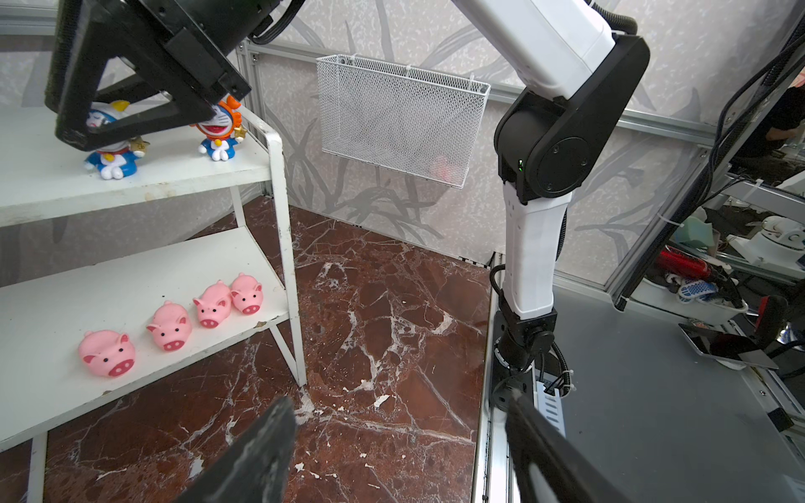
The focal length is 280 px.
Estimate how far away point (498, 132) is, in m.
0.32
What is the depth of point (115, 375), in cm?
25.7
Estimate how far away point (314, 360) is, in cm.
47.8
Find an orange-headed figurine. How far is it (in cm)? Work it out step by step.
Location: (222, 130)
Endpoints: (199, 152), (240, 115)
Size in pixels = sqrt((240 - 199)**2 + (152 - 115)**2) = 55 px
True size ~ 4.6 cm
Distance from the camera = focal length * true size / size in pixels = 280 * 4.6 / 55 = 23.4 cm
